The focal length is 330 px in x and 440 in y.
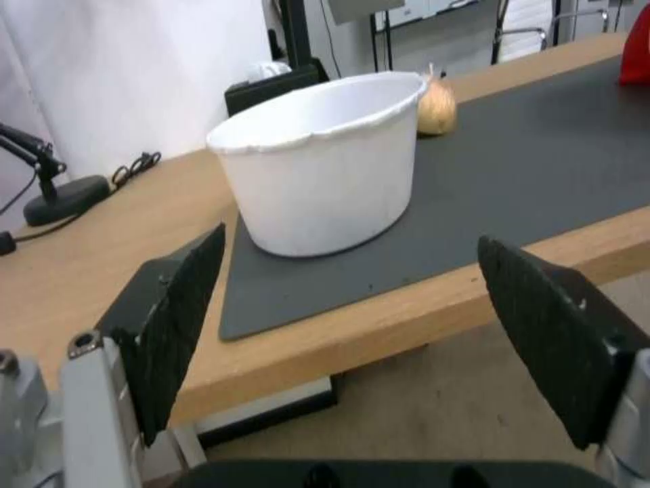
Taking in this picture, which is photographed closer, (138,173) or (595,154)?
(595,154)

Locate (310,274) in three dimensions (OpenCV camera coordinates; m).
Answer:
(-0.012, 0.019, 0.291)

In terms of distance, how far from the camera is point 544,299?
8.8 cm

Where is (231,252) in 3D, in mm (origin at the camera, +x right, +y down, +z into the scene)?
(-99, 6, 353)

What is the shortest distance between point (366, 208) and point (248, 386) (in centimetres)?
14.8

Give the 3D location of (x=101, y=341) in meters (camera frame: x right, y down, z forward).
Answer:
(-0.048, 0.016, 0.071)

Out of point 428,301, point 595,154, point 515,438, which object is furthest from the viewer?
point 515,438

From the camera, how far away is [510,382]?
109.7 cm

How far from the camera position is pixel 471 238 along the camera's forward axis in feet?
0.926

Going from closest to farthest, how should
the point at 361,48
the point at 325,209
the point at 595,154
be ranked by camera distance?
the point at 325,209
the point at 595,154
the point at 361,48

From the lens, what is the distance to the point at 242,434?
115.1cm

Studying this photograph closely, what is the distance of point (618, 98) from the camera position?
465mm

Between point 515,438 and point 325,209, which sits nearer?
point 325,209

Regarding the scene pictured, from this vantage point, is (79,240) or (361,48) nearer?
(79,240)

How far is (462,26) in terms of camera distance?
2944 millimetres

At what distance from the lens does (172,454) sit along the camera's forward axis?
105.7 centimetres

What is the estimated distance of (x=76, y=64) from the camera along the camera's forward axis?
2.367 feet

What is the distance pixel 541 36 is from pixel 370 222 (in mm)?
2351

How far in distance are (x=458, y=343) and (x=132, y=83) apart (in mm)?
1228

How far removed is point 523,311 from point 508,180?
11.42 inches

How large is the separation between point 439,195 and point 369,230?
0.102m

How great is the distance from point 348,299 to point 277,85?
20.52 inches

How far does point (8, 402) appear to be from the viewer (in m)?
0.063
